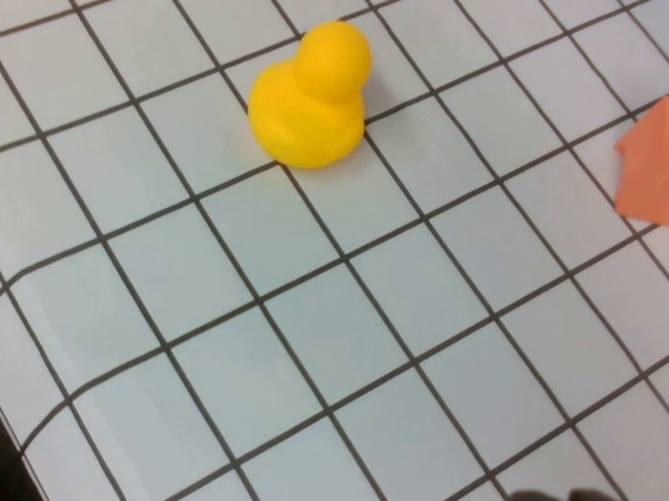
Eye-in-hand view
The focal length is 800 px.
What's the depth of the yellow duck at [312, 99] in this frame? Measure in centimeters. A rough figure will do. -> ~31 centimeters.
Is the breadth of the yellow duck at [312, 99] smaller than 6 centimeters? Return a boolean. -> True
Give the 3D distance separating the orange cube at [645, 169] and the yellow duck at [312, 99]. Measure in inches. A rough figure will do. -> ~5 inches.
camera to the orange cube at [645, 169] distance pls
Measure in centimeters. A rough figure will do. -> ~31 centimeters.
